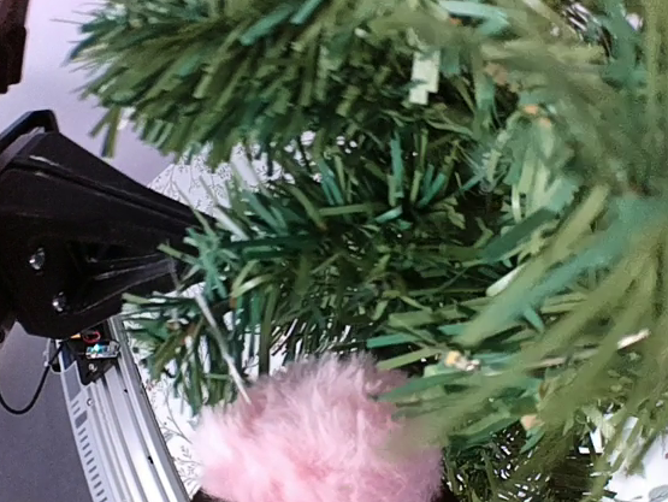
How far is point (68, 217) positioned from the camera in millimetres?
102

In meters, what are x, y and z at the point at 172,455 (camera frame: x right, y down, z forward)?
(-0.169, 0.217, 0.375)

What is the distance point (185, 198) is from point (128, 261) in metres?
0.417

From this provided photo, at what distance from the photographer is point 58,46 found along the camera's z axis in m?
0.443

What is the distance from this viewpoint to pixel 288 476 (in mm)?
66

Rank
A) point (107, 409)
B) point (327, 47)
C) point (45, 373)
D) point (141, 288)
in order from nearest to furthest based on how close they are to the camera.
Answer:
point (327, 47) < point (141, 288) < point (107, 409) < point (45, 373)

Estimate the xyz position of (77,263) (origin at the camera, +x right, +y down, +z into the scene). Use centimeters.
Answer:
(-9.3, 0.4, 12.9)

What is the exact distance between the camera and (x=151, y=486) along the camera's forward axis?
36.3 centimetres

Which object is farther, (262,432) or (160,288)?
(160,288)

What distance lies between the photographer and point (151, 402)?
415 millimetres

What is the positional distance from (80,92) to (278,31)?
604 mm

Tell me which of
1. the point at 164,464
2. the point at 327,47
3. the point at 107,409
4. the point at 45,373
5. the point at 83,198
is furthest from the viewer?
the point at 45,373

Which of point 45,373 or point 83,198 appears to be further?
point 45,373

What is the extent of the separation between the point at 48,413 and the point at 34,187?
54.5 cm

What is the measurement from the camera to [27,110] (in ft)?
1.532

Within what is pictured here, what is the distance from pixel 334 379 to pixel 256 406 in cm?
1.7

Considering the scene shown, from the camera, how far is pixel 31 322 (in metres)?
0.118

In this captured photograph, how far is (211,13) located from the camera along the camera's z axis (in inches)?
2.60

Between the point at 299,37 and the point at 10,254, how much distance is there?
108mm

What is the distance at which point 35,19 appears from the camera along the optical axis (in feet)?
1.302

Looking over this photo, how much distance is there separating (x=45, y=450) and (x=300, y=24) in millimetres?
634

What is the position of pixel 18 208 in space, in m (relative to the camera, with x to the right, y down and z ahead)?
(-0.091, -0.013, 0.094)

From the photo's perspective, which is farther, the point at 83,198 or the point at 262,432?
the point at 83,198
